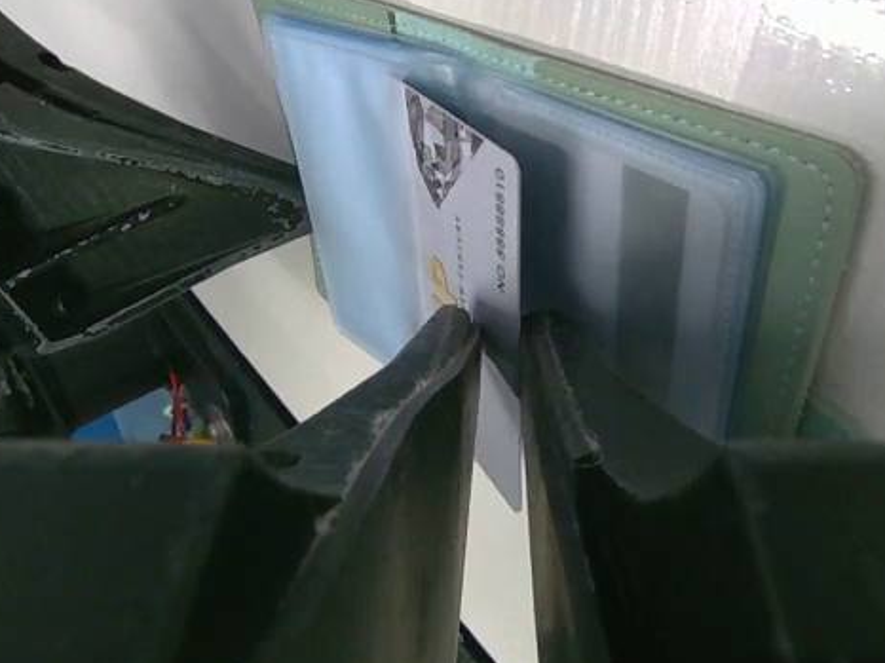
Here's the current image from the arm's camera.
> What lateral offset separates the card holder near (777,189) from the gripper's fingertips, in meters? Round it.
0.04 meters to the right
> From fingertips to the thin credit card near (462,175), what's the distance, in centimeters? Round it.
3 centimeters
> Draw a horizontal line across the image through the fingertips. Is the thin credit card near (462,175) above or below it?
above
